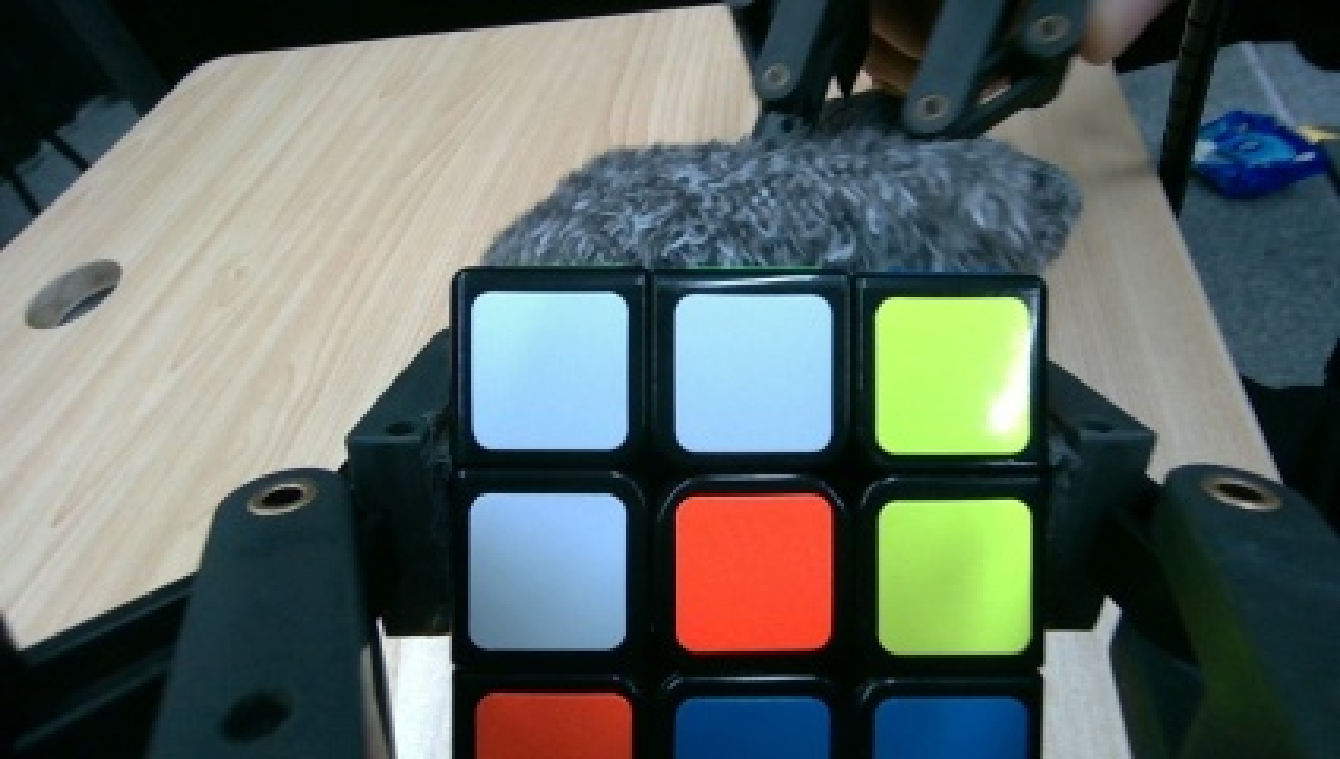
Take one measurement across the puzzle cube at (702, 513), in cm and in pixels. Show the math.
True size ≈ 6.4 cm
Endpoints: (450, 513), (1044, 513)
Apparent size = 1044 - 450 = 594 px
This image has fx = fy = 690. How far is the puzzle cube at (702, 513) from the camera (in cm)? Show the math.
Depth = focal length · true size / apparent size = 690 · 6.4 / 594 = 7.4 cm
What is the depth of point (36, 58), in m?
1.819
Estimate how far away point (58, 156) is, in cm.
193.0
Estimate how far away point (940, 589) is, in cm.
7.2
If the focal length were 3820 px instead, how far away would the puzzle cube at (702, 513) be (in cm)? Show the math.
Depth = focal length · true size / apparent size = 3820 · 6.4 / 594 = 41.2 cm
